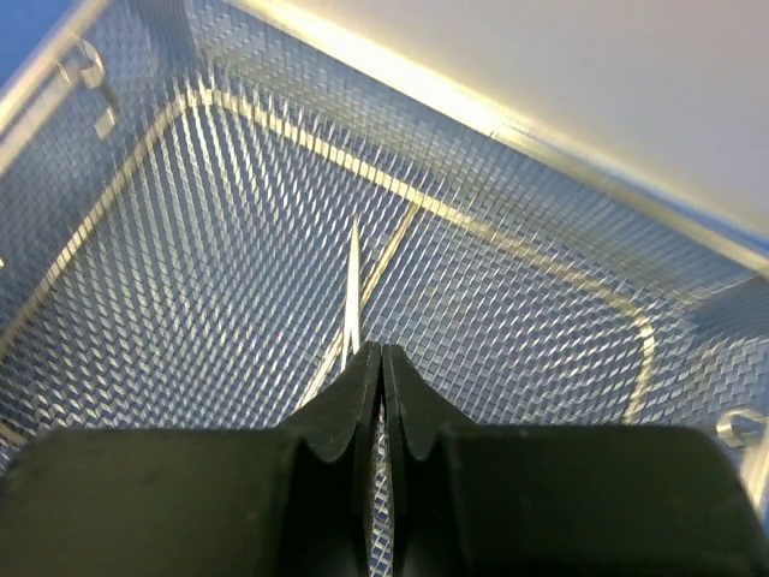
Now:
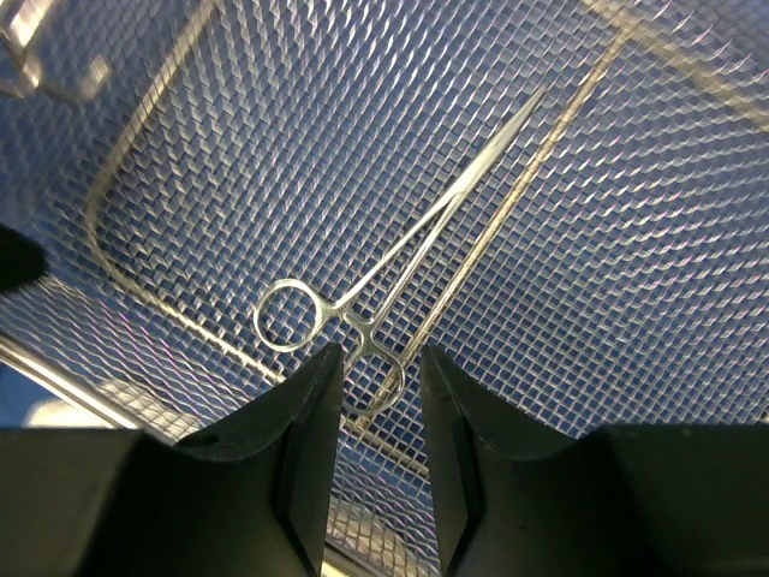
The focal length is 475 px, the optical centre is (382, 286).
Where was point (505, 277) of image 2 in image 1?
hidden
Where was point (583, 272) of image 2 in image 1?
hidden
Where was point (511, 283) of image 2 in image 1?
hidden
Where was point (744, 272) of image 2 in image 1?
[543, 374]
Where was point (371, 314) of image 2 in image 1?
hidden
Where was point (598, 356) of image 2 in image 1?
hidden
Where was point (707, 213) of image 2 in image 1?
[503, 329]
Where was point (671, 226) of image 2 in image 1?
[477, 342]
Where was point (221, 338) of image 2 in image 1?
hidden
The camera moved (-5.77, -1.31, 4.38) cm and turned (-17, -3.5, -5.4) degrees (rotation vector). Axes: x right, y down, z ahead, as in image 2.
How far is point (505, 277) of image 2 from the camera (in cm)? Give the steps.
In image 1: hidden, so can't triangulate
Depth ≈ 20.2 cm
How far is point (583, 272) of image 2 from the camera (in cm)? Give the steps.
In image 1: hidden, so can't triangulate
Depth ≈ 20.1 cm
